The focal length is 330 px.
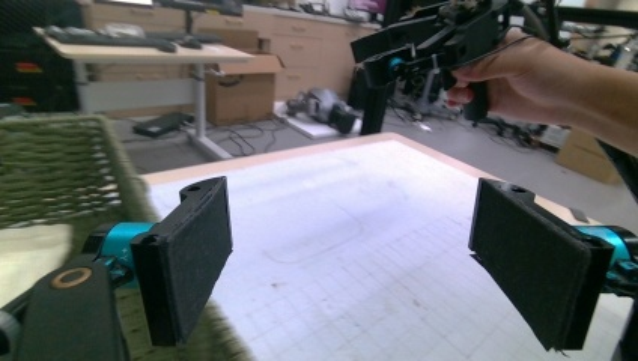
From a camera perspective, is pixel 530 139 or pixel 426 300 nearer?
pixel 426 300

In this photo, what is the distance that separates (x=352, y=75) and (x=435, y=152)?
3.018 m

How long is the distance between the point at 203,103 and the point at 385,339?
1.940 meters

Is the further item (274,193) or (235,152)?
(235,152)

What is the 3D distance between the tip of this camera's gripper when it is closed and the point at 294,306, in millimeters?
229

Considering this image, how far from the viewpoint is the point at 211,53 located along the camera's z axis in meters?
1.554

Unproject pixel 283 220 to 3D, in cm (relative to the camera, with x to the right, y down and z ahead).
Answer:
(-4.7, 5.2, 43.1)

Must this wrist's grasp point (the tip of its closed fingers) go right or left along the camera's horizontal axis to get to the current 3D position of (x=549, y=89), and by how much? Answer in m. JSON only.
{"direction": "right", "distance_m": 0.187}

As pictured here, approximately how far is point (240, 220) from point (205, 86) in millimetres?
2280

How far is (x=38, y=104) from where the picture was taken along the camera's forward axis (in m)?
2.180

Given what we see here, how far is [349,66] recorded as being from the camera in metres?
3.552

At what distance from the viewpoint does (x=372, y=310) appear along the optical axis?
0.319 metres

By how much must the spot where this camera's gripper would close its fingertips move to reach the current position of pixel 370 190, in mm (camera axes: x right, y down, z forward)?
(75, 8, 424)

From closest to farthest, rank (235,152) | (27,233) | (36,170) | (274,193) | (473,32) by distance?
1. (473,32)
2. (27,233)
3. (36,170)
4. (274,193)
5. (235,152)

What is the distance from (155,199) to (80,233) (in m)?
0.100

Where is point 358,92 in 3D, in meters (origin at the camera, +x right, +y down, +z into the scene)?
(0.394, -0.880, 3.256)

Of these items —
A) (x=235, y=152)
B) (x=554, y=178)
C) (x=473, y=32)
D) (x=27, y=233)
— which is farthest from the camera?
(x=554, y=178)

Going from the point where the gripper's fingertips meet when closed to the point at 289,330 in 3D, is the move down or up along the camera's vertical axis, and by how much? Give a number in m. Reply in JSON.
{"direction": "down", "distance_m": 0.124}

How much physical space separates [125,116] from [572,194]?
10.746 ft

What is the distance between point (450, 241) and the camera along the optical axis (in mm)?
440

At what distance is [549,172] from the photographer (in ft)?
8.721

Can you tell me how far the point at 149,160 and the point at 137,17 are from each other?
3.276ft

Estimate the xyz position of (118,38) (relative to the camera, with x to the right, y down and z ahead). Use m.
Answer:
(-0.878, -0.622, 1.413)

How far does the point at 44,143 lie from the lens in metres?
0.320

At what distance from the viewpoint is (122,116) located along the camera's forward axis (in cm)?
237.3

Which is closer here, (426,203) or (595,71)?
(595,71)

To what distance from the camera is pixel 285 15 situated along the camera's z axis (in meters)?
2.845
